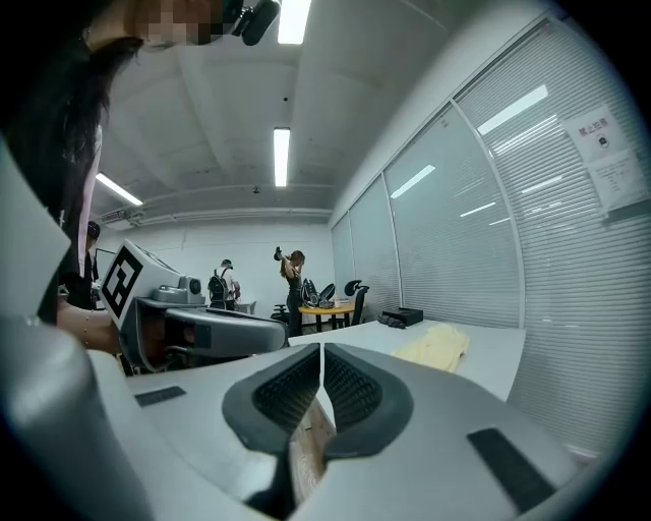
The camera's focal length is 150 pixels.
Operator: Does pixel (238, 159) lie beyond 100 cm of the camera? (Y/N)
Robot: Y
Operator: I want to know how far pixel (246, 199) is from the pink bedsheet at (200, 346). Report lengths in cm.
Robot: No pink bedsheet in view, so I can't say.
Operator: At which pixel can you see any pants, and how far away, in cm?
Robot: (436, 345), 56.4 cm
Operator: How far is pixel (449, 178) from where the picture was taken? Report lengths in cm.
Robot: 87.6 cm
